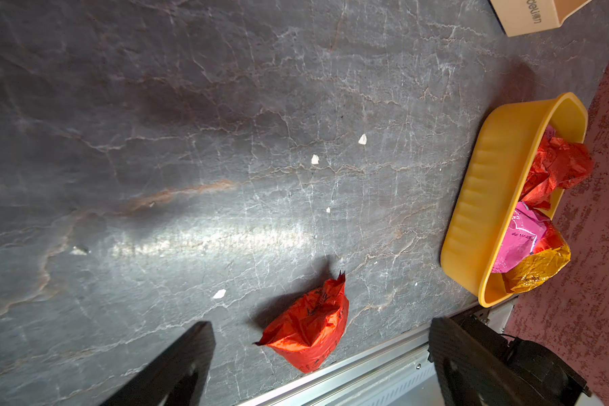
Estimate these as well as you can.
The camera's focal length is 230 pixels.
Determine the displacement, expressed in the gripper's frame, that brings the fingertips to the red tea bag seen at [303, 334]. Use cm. It's 1.5 cm left, 7.9 cm down and 5.2 cm forward in the gripper's frame.
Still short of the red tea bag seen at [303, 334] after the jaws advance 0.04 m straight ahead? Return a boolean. True
